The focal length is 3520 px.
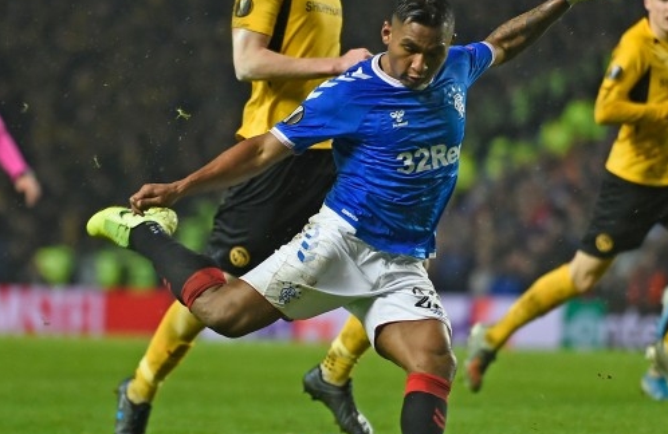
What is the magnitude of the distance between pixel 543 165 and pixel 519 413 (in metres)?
24.1

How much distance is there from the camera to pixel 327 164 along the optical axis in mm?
14164

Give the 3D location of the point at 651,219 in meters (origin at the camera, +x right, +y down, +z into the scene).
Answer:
(1.84, 0.01, 20.41)

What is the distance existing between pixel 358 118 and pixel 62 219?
114 ft

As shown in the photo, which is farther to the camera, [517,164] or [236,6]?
[517,164]

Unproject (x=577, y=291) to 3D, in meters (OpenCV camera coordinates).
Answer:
(1.43, 0.44, 20.71)

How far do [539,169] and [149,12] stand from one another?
26.8 ft

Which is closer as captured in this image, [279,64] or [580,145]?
[279,64]

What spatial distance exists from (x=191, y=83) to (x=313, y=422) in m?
29.3

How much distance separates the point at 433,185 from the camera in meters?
11.8

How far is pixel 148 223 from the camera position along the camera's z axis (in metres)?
12.6

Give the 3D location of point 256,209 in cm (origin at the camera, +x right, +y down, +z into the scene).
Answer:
(-31, -3, 1399)

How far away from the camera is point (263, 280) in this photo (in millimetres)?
11808

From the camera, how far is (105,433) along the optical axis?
17.5 metres

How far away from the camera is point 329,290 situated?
38.7 ft

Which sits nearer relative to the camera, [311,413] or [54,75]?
[311,413]

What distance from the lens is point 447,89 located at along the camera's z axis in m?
11.7

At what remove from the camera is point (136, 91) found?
4858cm

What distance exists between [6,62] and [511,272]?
42.2 ft

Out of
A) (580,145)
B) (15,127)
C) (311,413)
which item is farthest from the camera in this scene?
(15,127)

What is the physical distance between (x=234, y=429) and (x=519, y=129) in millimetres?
27118

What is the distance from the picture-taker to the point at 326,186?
14172 mm

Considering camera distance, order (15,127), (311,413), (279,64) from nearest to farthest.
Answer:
(279,64), (311,413), (15,127)
